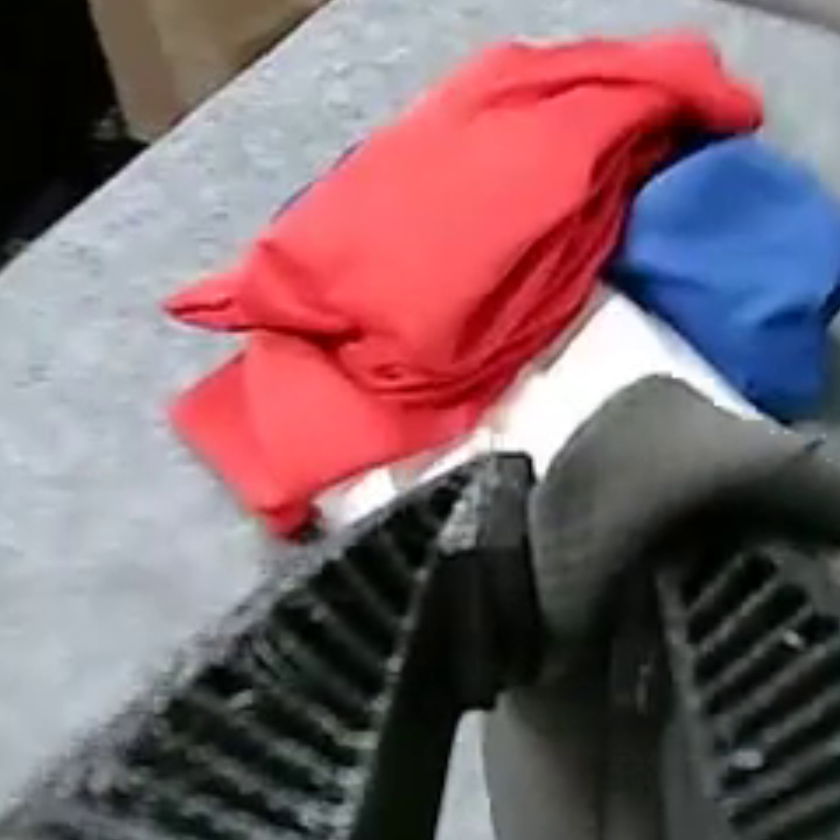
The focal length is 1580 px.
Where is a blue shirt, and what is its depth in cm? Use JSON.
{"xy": [736, 267], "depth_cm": 51.1}
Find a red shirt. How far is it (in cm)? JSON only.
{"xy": [449, 257], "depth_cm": 52.9}
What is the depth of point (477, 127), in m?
0.571
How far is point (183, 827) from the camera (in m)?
0.087
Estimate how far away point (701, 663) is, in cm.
10.3
